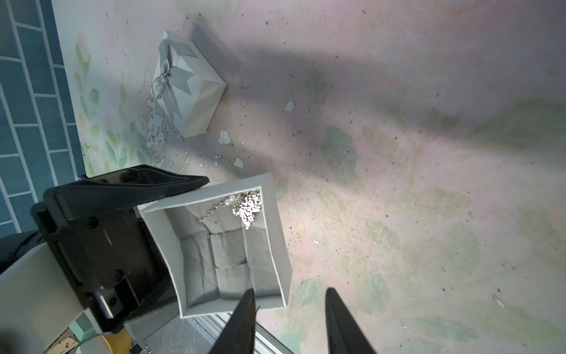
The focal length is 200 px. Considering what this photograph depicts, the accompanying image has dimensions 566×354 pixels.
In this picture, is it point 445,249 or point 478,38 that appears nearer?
point 478,38

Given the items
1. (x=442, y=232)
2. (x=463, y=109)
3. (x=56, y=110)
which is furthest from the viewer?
(x=56, y=110)

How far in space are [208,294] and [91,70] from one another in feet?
1.59

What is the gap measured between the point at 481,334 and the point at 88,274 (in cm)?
29.9

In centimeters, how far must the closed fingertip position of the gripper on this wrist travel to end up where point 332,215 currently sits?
12.1

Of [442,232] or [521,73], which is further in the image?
[442,232]

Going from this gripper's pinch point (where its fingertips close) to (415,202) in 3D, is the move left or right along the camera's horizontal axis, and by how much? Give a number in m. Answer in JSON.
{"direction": "right", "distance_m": 0.107}

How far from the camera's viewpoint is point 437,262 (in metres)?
0.17

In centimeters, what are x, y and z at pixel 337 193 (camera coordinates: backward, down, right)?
(-19.6, 0.9, 5.1)

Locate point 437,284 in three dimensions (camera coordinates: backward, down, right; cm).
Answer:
(-17.2, 8.2, 13.1)

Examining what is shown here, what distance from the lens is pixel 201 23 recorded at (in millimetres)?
225

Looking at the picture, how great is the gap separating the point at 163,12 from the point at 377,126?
0.29m

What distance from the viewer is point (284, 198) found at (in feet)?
0.75

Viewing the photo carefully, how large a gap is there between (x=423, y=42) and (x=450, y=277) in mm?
172

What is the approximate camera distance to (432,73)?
14.0 centimetres

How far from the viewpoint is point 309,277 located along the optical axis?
0.24 meters

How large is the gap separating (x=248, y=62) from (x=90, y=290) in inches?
8.60

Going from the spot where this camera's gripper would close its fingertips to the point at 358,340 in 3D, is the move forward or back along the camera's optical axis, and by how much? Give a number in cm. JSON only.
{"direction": "back", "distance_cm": 3.1}

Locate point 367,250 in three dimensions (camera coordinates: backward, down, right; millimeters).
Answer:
(-196, 62, 80)

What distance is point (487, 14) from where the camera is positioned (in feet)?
0.40

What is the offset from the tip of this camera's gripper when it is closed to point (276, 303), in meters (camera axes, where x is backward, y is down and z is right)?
(-0.011, 0.009, -0.006)

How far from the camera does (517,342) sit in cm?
15.4

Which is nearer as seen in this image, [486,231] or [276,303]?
[276,303]

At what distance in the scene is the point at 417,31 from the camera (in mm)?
138

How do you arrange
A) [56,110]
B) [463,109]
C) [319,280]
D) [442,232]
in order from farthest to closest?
1. [56,110]
2. [319,280]
3. [442,232]
4. [463,109]

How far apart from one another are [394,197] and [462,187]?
45 mm

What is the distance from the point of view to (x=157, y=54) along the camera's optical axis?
0.27 metres
